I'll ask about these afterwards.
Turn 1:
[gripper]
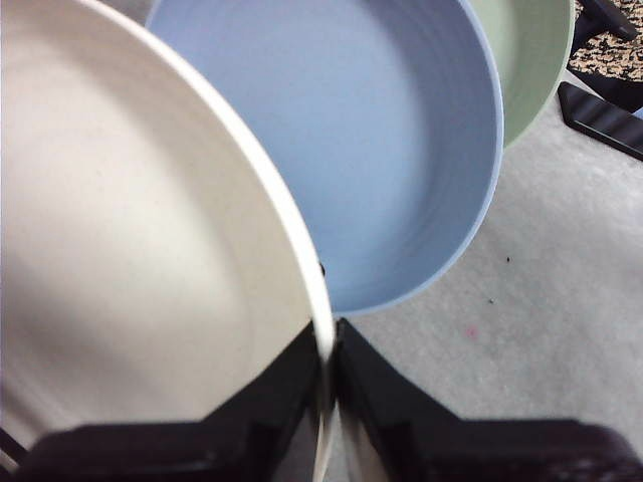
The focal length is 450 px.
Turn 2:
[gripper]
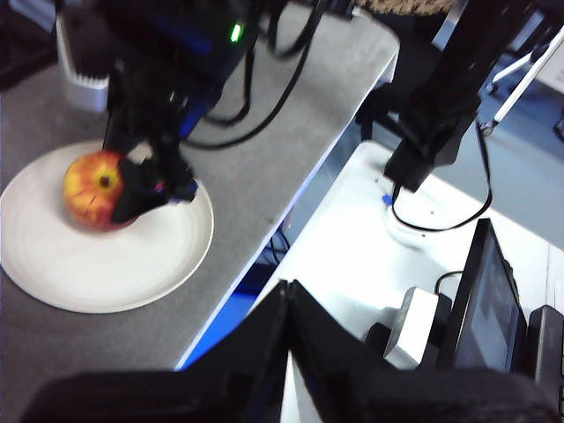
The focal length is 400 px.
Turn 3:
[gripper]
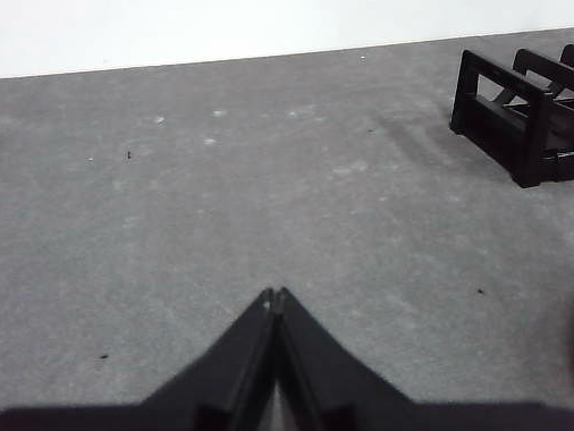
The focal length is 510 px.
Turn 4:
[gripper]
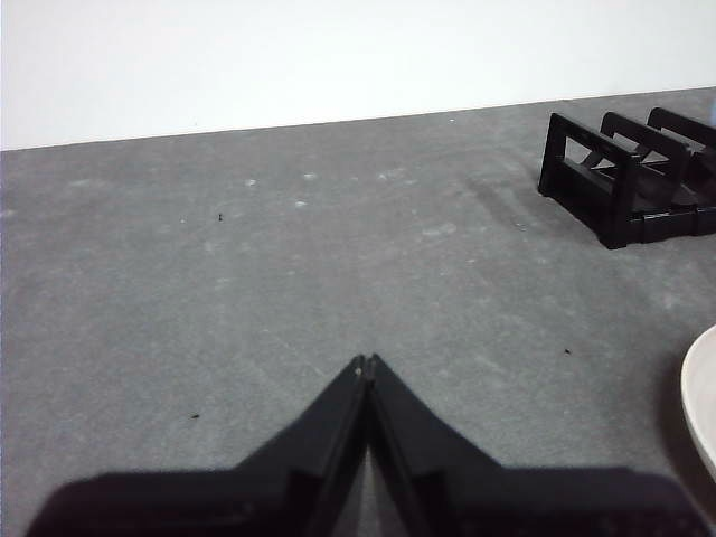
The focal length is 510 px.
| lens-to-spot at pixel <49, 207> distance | 52.0 centimeters |
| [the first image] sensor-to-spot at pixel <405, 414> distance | 7.9 centimeters |
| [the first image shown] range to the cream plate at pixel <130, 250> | 16.0 centimeters |
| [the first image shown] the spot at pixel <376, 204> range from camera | 24.5 centimeters |
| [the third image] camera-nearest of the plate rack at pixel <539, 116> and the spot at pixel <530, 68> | The plate rack at pixel <539, 116> |
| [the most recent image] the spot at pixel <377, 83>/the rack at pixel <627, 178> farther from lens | The spot at pixel <377, 83> |
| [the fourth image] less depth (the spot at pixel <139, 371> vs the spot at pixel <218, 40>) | The spot at pixel <139, 371> |
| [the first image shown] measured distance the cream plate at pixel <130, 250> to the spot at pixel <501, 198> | 35.9 centimeters |
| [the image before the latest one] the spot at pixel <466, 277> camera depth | 32.5 centimeters |
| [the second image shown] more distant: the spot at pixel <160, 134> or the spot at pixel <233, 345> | The spot at pixel <160, 134> |
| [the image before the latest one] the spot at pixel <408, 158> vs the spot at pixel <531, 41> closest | The spot at pixel <408, 158> |
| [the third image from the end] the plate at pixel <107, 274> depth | 38.1 centimeters |
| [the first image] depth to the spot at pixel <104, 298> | 17.1 centimeters |
